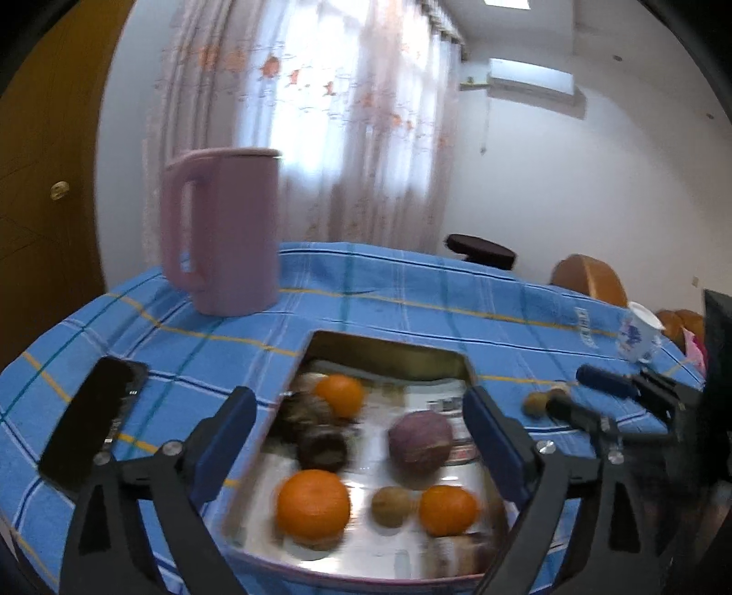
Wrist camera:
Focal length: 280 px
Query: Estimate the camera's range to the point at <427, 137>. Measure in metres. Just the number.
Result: 1.791
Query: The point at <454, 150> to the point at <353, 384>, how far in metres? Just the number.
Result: 2.689
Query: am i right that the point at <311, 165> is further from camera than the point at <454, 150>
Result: No
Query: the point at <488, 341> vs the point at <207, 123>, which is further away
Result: point at <207, 123>
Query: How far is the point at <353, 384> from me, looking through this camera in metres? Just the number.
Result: 0.217
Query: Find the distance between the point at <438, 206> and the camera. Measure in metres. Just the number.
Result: 2.289
